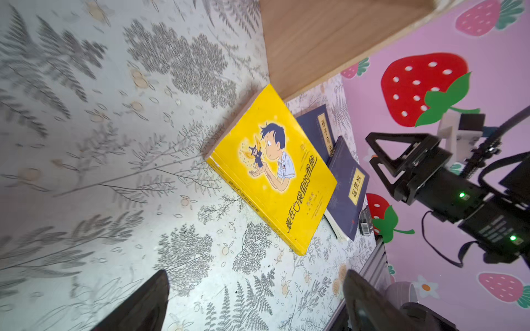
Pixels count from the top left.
1. If the gripper slid straight sideways into the navy book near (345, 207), which side of the navy book, as the camera sees it, would take the hit, right or left? Return JSON.
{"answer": "left"}
2. Suppose two grippers wait at opposite side edges of the image. Which one, right or left, has the shorter reach to the navy book? Return JSON.
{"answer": "right"}
